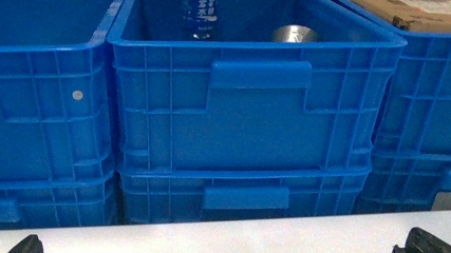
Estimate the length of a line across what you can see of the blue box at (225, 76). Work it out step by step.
True size ≈ 29.5 cm
Endpoints: (117, 76), (390, 76)
Size in pixels = 390 − 117 = 273 px
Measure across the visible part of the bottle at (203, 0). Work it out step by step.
True size ≈ 5.9 cm
Endpoints: (182, 0), (217, 0)
Size in pixels = 217 − 182 = 35 px
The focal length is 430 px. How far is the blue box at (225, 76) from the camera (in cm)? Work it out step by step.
Distance = focal length × true size / size in pixels = 430 × 29.5 / 273 = 46.5 cm
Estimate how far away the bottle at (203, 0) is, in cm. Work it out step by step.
Distance = focal length × true size / size in pixels = 430 × 5.9 / 35 = 72.5 cm
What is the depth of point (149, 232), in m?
0.495
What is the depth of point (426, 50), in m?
0.486
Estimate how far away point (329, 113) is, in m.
0.480
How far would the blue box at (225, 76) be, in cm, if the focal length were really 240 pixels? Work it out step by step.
Distance = focal length × true size / size in pixels = 240 × 29.5 / 273 = 25.9 cm
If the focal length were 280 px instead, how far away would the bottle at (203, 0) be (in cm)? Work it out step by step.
Distance = focal length × true size / size in pixels = 280 × 5.9 / 35 = 47.2 cm
